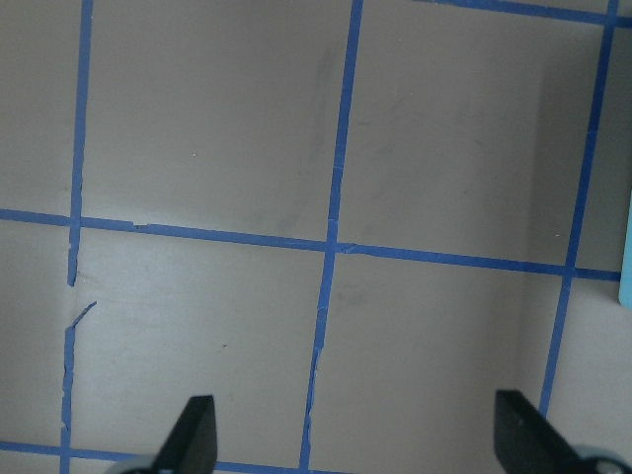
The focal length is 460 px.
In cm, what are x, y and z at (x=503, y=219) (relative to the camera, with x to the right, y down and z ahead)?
(18.1, -1.7, 45.1)

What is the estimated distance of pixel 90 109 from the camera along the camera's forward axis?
42.9 cm

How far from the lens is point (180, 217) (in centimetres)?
44.4

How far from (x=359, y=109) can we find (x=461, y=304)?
218mm

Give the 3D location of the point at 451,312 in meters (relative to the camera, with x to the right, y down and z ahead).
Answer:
(0.134, 0.076, 0.462)

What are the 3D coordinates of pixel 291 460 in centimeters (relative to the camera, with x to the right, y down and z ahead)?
(-2.7, 23.4, 48.0)

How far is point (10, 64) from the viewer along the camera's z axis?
1.385ft

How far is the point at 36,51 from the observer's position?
421mm

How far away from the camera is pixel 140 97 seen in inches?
16.87

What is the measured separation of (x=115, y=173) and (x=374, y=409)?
0.349 metres

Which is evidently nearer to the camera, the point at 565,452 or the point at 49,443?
the point at 565,452

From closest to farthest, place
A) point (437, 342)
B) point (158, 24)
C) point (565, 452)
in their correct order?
point (565, 452) < point (158, 24) < point (437, 342)

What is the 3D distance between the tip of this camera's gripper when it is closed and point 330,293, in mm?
297

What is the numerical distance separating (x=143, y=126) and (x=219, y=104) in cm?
7.5

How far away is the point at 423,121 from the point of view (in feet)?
1.433

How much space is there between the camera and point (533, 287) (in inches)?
18.13

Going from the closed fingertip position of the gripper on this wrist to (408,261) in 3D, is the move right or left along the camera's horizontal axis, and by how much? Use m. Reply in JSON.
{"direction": "right", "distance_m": 0.077}

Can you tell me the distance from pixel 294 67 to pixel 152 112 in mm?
139

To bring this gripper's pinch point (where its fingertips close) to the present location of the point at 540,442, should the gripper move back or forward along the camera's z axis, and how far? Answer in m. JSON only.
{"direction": "back", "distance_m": 0.045}

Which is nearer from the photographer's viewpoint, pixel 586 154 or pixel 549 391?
pixel 586 154

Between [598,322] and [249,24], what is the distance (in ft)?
1.482

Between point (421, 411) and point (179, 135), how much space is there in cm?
36.7

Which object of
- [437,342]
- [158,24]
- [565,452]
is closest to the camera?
[565,452]

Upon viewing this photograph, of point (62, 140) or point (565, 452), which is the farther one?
point (62, 140)

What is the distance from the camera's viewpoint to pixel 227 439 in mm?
475

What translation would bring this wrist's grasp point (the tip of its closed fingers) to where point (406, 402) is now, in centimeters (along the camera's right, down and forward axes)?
(7.9, 11.3, 31.4)

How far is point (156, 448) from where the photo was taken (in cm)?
47.5
